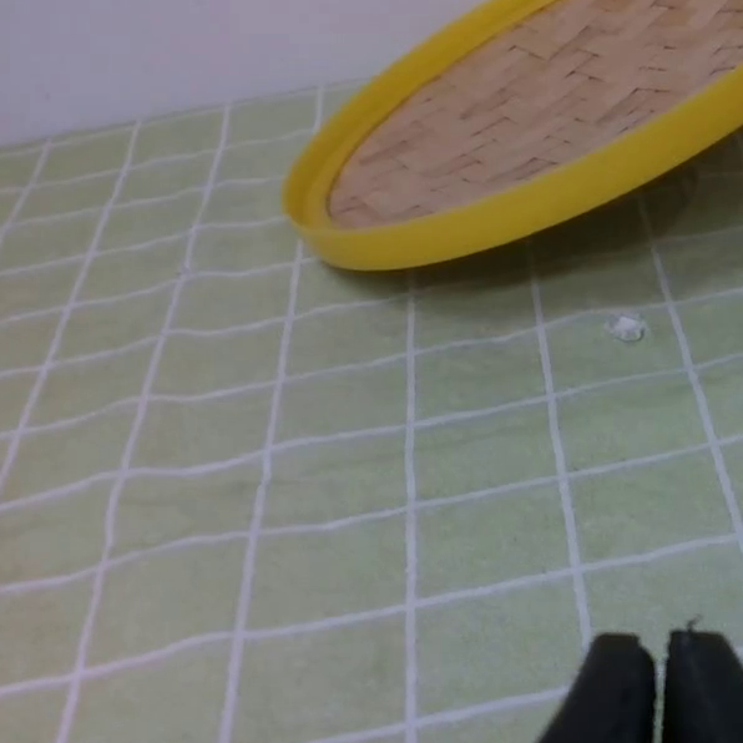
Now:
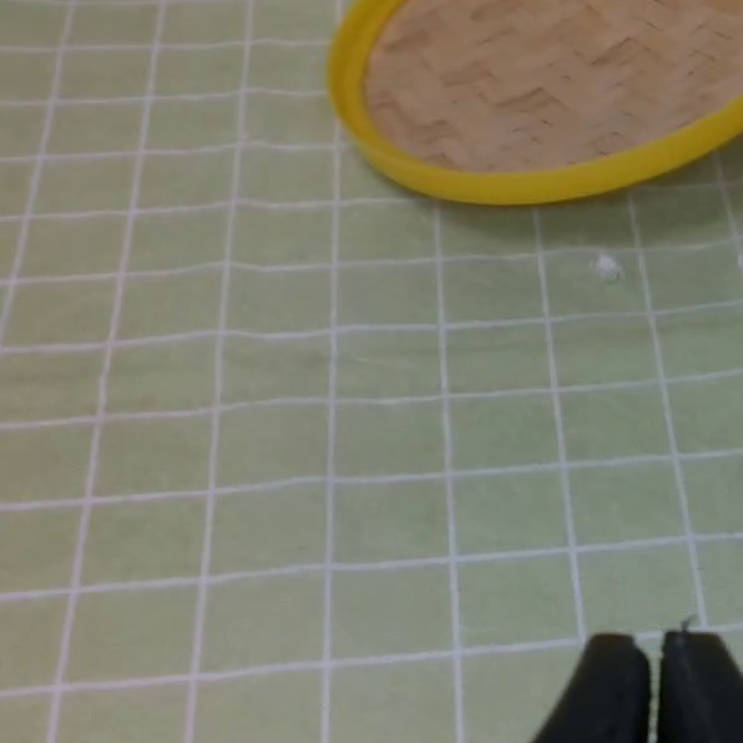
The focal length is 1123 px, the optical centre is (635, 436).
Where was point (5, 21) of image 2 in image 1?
out of view
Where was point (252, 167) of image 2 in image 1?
[194, 299]
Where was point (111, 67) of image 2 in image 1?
[54, 235]
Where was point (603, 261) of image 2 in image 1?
[623, 321]
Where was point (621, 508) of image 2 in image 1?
[666, 616]
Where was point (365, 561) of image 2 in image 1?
[280, 742]
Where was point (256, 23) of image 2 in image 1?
[220, 170]
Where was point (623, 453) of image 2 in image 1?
[665, 541]
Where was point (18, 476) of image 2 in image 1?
out of view
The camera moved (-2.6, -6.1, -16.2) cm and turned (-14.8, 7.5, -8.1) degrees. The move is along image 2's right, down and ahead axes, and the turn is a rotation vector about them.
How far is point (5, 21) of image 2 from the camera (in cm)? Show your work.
In image 1: out of view, so can't triangulate
Estimated depth ≈ 61.1 cm
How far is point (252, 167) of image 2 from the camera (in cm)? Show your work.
In image 1: (194, 299)
Lens distortion: small
Without the rotation = (194, 299) rotated by (14.8, -7.5, 8.1) degrees = (20, -116)
Disparity in y = -116 - 167 = -283 px
Pixels from centre = -116 - 436 = -552 px
Depth = (focal length · move down - pixels from centre · move ahead) / disparity = (1123 · (-6.1) - (-552) · (-16.2)) / (-283) = (-6850.3 - 8942.4) / (-283) = -15792.7 / (-283) = 55.8 cm
